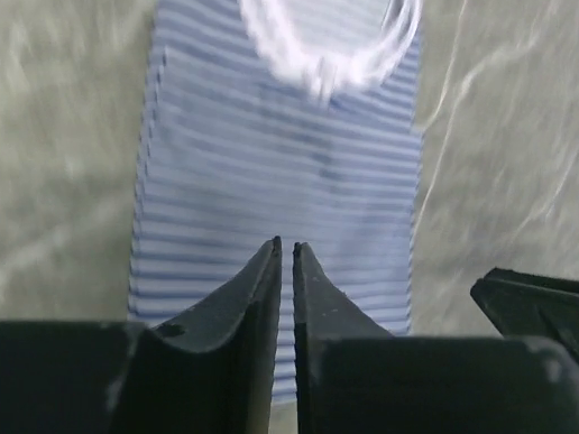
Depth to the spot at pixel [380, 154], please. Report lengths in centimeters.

33.4 cm

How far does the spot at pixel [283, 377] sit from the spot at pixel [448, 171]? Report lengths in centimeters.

22.4 cm

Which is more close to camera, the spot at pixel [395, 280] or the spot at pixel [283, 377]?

The spot at pixel [283, 377]

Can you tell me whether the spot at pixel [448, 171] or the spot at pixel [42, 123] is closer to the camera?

The spot at pixel [42, 123]

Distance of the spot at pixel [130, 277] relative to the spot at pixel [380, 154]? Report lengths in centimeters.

19.9 cm

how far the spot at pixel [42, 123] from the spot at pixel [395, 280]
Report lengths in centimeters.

26.9 cm

